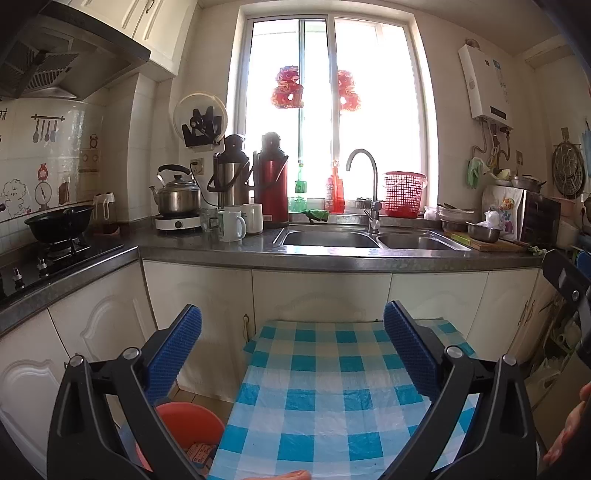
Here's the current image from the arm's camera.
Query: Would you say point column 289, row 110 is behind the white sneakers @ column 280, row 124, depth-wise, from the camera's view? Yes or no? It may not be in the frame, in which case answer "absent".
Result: absent
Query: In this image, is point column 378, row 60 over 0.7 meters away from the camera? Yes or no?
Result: yes
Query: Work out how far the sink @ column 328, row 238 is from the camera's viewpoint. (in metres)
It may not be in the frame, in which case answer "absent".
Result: 0.959 meters
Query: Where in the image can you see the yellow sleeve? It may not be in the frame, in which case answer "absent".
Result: absent
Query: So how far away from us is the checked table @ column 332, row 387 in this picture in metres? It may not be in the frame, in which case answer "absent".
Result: 0.392 meters
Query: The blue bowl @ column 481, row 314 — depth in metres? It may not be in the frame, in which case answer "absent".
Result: absent
